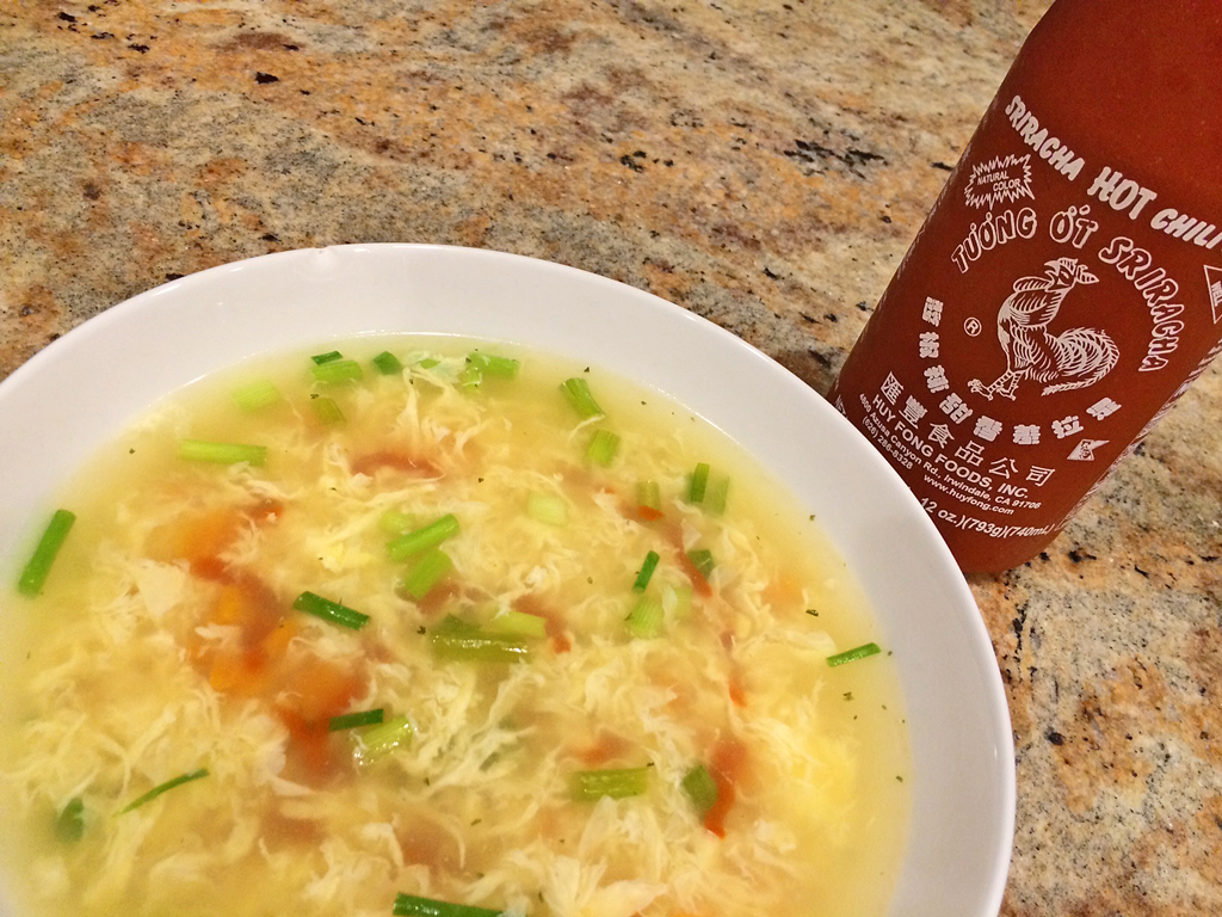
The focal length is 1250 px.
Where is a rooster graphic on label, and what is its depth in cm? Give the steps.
Pixel: (1045, 345)
Edges: (1012, 400), (1068, 258)
Size in the image = √((1068 − 1012)² + (400 − 258)²) = 153 px
Actual size ≈ 3.1 cm
Distance = focal length × actual size ÷ size in the image = 1250 × 3.1 ÷ 153 = 25.3 cm
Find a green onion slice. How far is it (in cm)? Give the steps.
Pixel: (475, 644)
Edges: (433, 635), (529, 653)
Size in the image = √((529 − 433)² + (653 − 635)²) = 98 px
Actual size ≈ 2.1 cm
Distance = focal length × actual size ÷ size in the image = 1250 × 2.1 ÷ 98 = 26.8 cm
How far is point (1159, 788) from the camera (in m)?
0.29
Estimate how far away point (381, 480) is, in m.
0.30
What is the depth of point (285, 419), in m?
0.30
